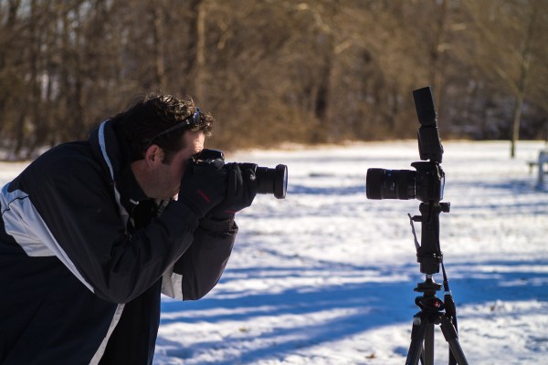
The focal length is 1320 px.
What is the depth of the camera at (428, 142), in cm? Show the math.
Edges: (425, 87), (425, 202)
True size ≈ 39.7 cm
Apparent size = 202 - 87 = 115 px
Distance = focal length * true size / apparent size = 1320 * 39.7 / 115 = 455.7 cm
